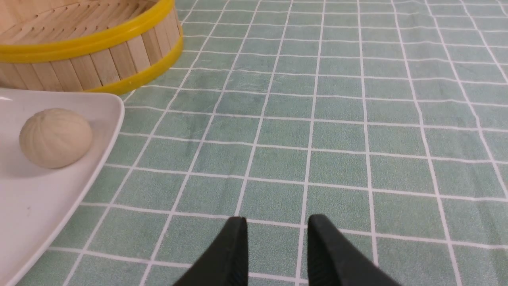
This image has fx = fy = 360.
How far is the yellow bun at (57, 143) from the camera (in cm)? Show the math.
Physical size ≈ 4.6 cm
Endpoints: (46, 109), (65, 165)
Size in pixels = √((65 − 46)² + (165 − 109)²) = 59 px
Distance from the camera = focal length × physical size ÷ size in pixels = 360 × 4.6 ÷ 59 = 28.1 cm
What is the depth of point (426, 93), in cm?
35.7
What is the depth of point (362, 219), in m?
0.255
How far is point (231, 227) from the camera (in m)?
0.106
